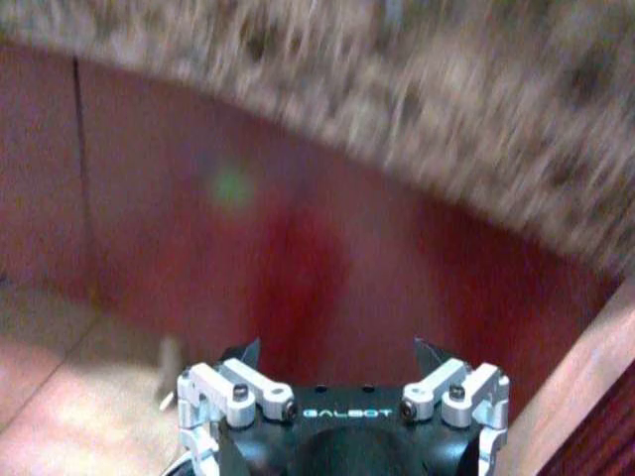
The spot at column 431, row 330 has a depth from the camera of 48.1 cm.
